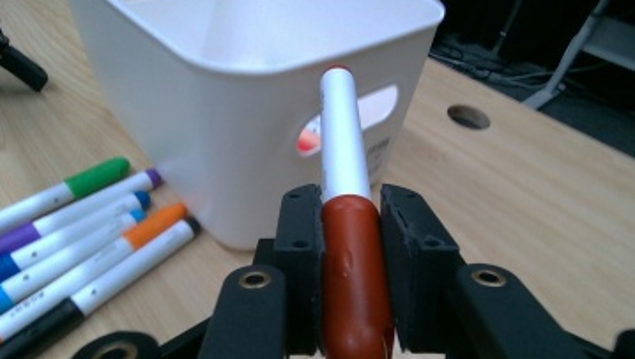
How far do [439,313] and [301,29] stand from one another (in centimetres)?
34.2

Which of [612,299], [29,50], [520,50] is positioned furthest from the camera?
[520,50]

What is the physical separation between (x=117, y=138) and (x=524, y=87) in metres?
1.967

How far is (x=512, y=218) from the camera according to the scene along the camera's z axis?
0.327 meters

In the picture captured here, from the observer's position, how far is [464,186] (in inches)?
13.78

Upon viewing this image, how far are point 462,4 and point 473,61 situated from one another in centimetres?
31.2

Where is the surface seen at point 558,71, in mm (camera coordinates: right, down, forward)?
(1078, -484, 1723)

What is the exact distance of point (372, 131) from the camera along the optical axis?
25.8 centimetres

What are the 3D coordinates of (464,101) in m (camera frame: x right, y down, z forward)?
(0.174, -0.092, 0.457)

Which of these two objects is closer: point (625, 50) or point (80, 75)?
point (80, 75)

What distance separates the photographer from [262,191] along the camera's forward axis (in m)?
0.223

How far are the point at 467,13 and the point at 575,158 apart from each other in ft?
6.514

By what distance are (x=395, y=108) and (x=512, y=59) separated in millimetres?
2116

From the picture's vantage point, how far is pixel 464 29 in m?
2.144

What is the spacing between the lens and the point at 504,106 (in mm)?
459

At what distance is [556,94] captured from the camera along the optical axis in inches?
71.36

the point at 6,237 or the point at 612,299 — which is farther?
the point at 612,299

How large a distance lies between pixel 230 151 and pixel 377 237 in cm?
12.4

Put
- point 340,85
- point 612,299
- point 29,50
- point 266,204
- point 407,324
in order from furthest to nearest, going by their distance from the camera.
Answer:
point 29,50
point 612,299
point 266,204
point 340,85
point 407,324

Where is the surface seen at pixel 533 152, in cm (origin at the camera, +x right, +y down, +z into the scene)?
(22.5, -2.8, 39.9)

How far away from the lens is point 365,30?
31.2cm

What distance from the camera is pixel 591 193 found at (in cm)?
36.2

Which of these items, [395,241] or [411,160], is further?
[411,160]
